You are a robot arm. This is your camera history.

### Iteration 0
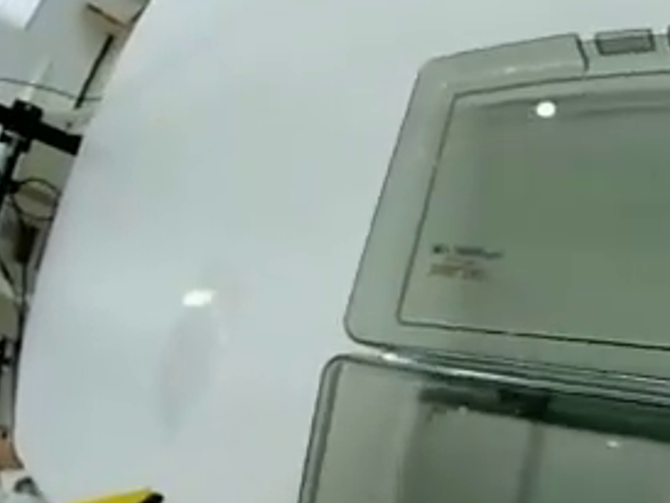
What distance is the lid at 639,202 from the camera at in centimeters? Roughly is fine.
13
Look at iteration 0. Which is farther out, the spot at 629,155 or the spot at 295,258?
spot at 295,258

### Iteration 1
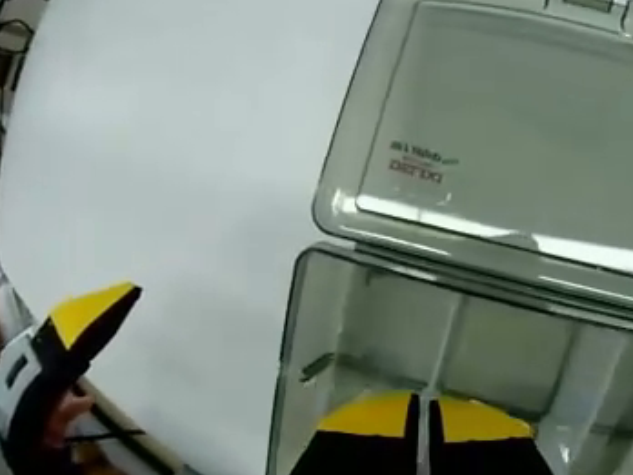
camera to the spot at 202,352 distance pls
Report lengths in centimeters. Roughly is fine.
22

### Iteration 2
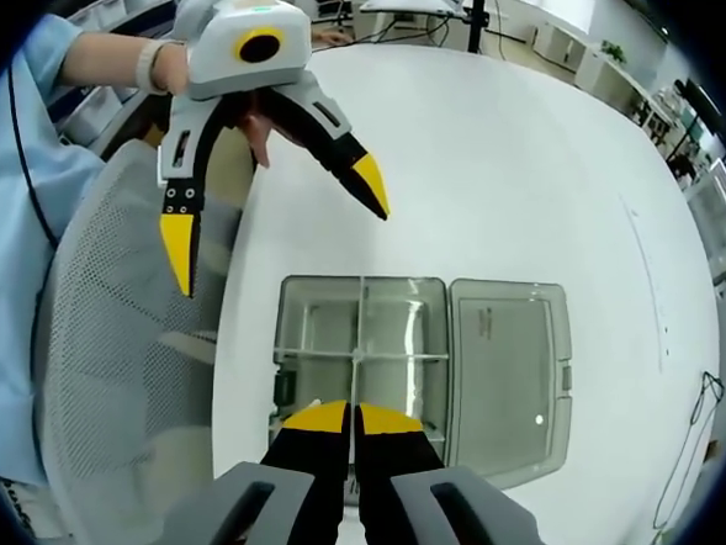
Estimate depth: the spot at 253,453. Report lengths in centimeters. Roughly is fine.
17
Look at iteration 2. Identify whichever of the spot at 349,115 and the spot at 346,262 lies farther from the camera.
spot at 349,115
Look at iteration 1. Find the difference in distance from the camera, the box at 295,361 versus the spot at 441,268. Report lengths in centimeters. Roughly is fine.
2
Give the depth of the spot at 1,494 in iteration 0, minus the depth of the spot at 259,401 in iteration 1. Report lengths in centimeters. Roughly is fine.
78
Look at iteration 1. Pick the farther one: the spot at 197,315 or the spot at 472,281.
spot at 197,315
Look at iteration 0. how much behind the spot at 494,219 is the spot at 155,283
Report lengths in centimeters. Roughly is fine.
20
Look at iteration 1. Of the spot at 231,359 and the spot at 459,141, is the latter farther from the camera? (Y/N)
N
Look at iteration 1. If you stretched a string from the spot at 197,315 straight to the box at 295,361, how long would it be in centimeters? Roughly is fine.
10
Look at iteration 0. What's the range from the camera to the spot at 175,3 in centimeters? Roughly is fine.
62
